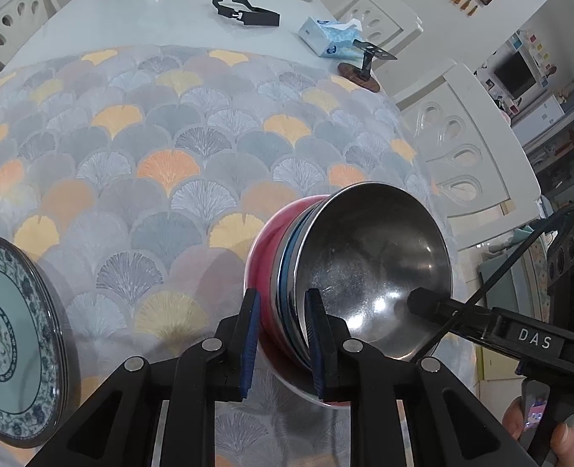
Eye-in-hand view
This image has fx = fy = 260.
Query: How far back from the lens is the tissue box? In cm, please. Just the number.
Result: 37.5
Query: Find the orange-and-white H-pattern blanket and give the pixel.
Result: not in this picture
